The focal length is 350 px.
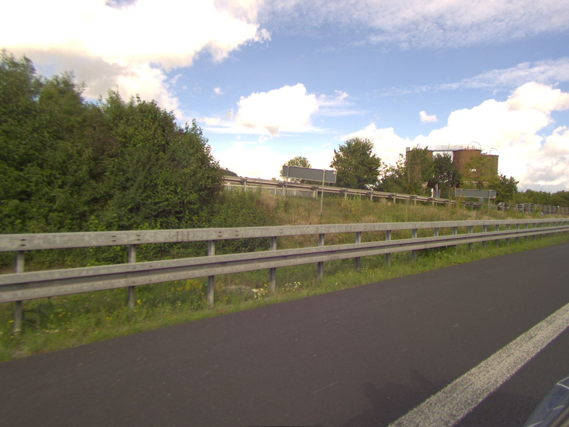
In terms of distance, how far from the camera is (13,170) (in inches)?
273

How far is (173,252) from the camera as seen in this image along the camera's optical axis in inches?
341

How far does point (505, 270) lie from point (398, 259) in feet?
8.96

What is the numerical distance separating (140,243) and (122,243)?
0.30 metres

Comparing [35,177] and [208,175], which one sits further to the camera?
[208,175]

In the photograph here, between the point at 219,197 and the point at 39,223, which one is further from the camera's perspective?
the point at 219,197

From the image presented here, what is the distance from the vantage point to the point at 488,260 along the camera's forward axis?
10.7 m

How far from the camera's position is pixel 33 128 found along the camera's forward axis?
7551 millimetres

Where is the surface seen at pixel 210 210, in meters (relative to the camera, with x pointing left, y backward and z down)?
(2.14, -10.22, -0.09)

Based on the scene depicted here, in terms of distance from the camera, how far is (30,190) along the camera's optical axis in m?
7.10

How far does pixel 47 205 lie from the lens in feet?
23.4

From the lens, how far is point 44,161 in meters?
7.33

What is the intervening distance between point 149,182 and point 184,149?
139cm

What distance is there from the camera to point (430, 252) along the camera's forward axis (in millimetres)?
10988

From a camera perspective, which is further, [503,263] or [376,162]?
[376,162]

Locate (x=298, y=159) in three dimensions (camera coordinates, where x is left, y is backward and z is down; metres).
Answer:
(-3.20, -78.16, -11.57)

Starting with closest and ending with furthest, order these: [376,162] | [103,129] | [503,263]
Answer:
[103,129]
[503,263]
[376,162]

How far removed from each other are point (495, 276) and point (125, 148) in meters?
9.34

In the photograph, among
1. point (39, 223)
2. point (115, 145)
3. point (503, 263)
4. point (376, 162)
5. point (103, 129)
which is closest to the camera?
point (39, 223)

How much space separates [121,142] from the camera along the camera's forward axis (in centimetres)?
898

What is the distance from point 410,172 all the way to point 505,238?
3399cm

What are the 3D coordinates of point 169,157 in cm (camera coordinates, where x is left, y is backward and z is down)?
(304, -931, -143)

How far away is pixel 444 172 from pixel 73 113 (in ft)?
176
